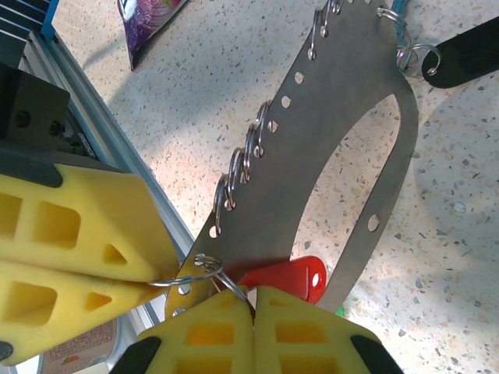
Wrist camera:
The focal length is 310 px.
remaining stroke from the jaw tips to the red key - 2.3cm
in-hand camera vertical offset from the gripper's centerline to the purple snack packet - 9.2cm up
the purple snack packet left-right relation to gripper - left
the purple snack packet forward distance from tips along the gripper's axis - 23.2cm
